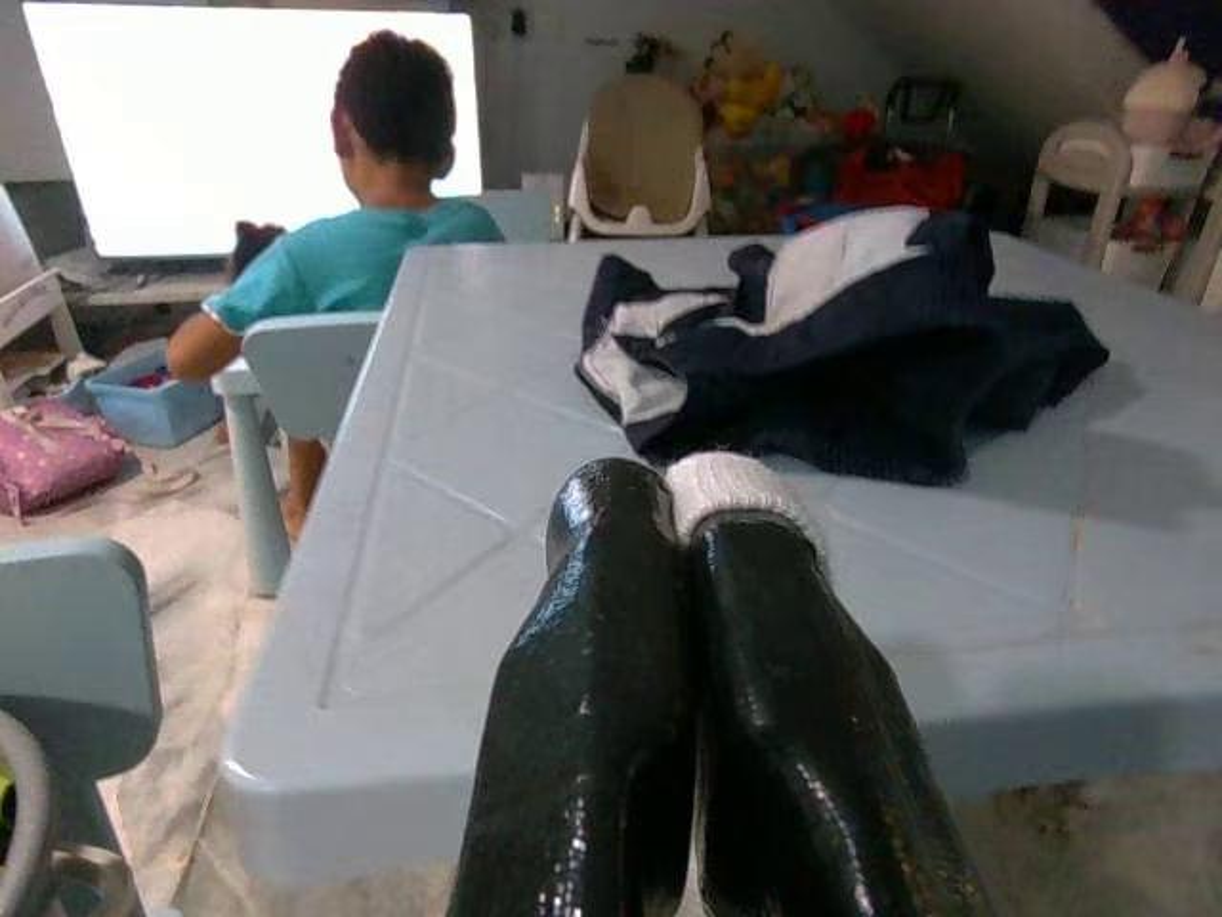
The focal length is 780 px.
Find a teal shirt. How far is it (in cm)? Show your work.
Position in the image: (337, 266)
Endpoints: (338, 217), (362, 309)
Apparent size = sqrt((362 - 338)^2 + (309 - 217)^2) = 95 px
Actual size ≈ 12.5 cm
Depth = focal length * actual size / apparent size = 780 * 12.5 / 95 = 102.6 cm
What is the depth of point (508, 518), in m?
0.37
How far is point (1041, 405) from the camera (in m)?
0.50
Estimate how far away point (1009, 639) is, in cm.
29.8
